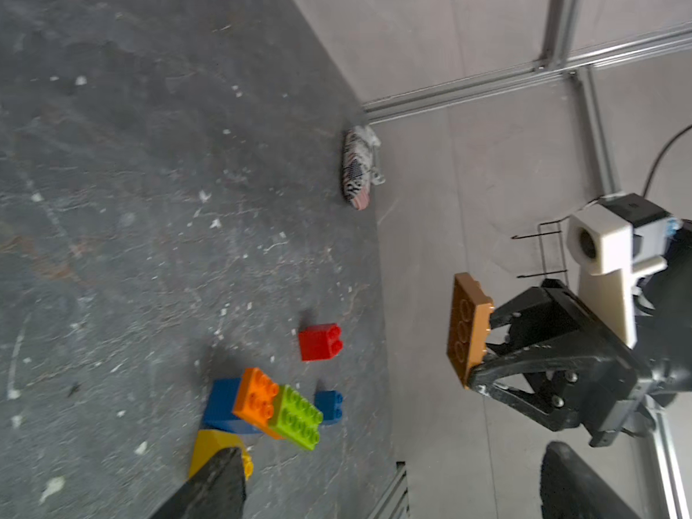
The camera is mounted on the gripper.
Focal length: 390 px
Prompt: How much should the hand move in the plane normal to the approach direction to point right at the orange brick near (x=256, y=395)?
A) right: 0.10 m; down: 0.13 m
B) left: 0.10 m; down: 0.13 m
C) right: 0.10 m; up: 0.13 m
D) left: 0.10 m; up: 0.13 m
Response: B

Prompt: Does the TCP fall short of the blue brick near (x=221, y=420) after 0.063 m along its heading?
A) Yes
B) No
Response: A

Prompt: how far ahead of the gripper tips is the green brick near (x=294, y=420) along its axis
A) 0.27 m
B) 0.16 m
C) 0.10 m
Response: B

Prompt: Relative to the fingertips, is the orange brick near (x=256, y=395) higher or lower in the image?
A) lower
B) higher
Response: B

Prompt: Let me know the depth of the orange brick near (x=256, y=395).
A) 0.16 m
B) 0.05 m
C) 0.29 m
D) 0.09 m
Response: C

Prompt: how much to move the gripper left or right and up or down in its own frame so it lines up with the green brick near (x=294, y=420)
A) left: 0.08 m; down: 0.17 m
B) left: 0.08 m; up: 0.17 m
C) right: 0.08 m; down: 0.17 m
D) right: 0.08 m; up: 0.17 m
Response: A

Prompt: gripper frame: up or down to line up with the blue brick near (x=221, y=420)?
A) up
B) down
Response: B

